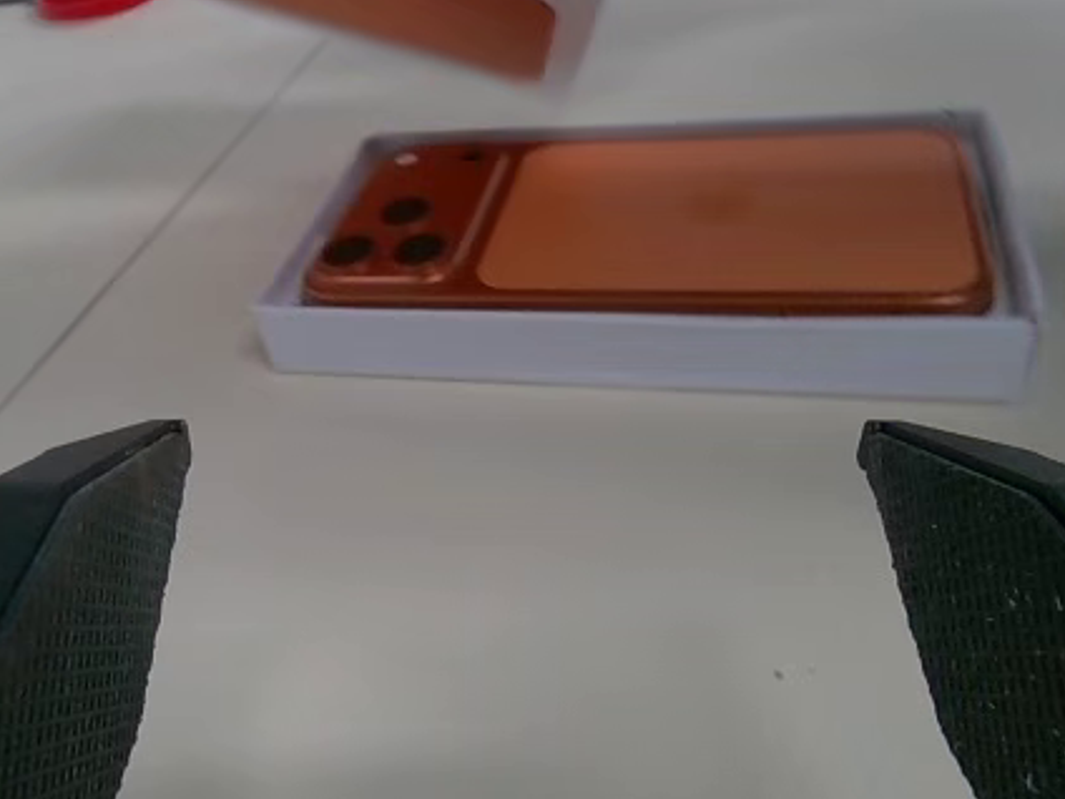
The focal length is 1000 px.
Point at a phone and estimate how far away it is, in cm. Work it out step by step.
Pixel: (511, 247)
Edges: (337, 221), (983, 221)
Size in the image = 983 − 337 = 646 px
Real size ≈ 15.5 cm
Depth = focal length × real size ÷ size in the image = 1000 × 15.5 ÷ 646 = 24.0 cm
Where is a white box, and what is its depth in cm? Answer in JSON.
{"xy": [812, 355], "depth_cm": 21.2}
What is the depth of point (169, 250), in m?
0.321
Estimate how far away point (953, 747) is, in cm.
8.5
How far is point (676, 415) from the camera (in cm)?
22.0
